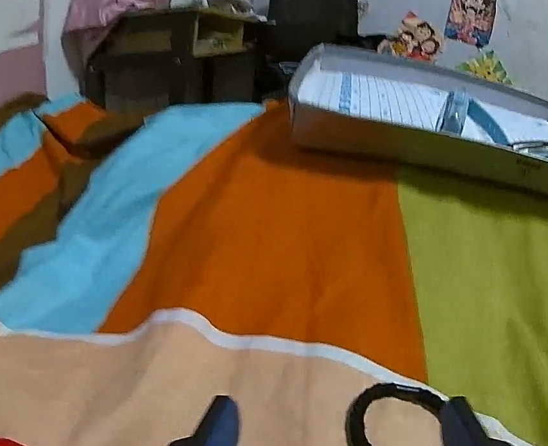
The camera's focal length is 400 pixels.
**Question:** I'm wondering how far the wooden desk at (174, 48) is from the surface at (262, 160). Give it in centimetres. A rough figure will do. Write numbers in words.
**Answer:** eighty-nine centimetres

**Question:** Where along the depth axis is the wooden desk at (174, 48), counting from the camera? Give it in centimetres. A rough figure will do. Write numbers in words.
**Answer:** one hundred one centimetres

**Question:** Tell me how far into the scene the surface at (439, 31) sits, measured from the camera. Give it in centimetres. A rough figure will do. Write numbers in words.
**Answer:** one hundred eighty-four centimetres

**Question:** I wonder if the surface at (224, 202) is further away from the camera than the surface at (225, 5).
**Answer:** no

**Question:** Please estimate how far the surface at (224, 202) lies from the surface at (445, 22). Give it in centimetres. A rough figure will do. Write numbers in words.
**Answer:** two hundred eleven centimetres

**Question:** Checking: how far is the surface at (445, 22) from my camera right now? Give it in centimetres. A rough figure will do. Write numbers in words.
**Answer:** one hundred eighty-one centimetres

